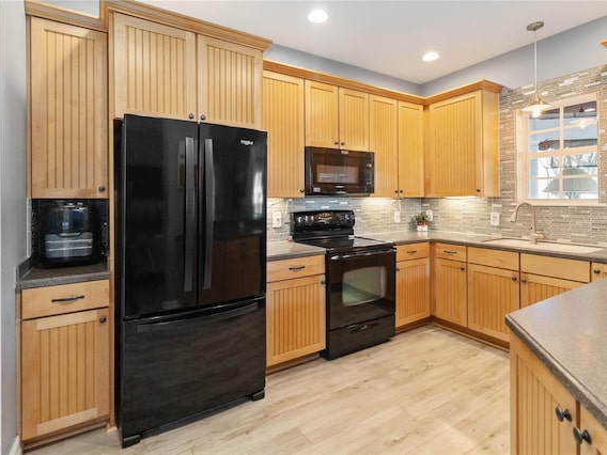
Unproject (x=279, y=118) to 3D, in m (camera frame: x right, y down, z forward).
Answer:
(-0.20, -0.92, 3.00)

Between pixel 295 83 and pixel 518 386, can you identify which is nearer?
pixel 518 386

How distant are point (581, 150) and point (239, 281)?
10.2ft

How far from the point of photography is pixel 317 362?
2910 mm

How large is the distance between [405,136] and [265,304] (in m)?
2.51

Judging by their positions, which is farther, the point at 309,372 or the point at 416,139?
the point at 416,139

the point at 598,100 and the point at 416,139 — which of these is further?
the point at 416,139

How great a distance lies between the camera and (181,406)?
2.08m

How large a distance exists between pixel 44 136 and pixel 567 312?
2761mm

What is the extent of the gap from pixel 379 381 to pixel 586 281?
1635mm

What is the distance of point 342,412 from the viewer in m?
2.20

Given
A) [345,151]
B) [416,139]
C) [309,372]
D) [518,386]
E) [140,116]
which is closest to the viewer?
[518,386]

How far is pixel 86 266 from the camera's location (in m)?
2.26

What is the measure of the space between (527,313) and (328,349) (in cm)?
193

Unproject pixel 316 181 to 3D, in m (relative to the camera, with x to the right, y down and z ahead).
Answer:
(0.12, -0.41, 3.13)

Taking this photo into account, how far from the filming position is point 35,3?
210cm

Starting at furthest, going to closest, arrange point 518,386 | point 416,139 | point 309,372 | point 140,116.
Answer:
point 416,139
point 309,372
point 140,116
point 518,386

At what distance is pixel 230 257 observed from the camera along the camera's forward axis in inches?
86.9

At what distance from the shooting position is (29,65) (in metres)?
2.12

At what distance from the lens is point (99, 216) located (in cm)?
242

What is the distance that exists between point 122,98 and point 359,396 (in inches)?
93.7

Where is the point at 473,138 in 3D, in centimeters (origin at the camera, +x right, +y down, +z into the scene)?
(170, -89, 348)

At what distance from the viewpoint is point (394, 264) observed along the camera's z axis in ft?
10.7
